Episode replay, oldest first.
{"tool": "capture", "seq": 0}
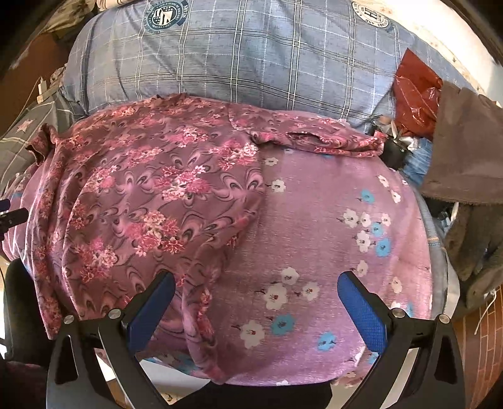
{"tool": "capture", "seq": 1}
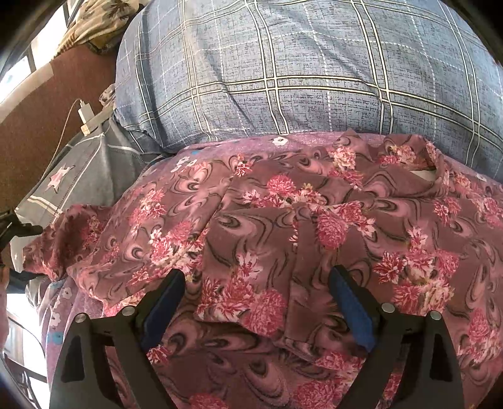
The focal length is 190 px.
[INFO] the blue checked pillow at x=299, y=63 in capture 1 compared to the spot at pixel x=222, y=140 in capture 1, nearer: the blue checked pillow at x=299, y=63 in capture 1
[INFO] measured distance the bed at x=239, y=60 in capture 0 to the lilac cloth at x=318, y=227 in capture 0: 17 in
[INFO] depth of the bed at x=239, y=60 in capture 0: 14 in
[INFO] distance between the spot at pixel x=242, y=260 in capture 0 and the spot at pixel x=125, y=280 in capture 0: 5 in
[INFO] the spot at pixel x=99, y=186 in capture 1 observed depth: 11 in
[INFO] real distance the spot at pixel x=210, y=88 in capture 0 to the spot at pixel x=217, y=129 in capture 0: 9 in
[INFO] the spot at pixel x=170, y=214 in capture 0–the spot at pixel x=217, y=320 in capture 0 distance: 5 in
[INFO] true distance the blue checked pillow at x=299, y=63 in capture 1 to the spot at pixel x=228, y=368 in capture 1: 12 in
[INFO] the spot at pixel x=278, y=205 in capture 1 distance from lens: 6 in
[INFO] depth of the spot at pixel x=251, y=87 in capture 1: 9 in
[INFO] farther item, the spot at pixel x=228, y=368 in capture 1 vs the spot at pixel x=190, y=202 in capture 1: the spot at pixel x=190, y=202 in capture 1
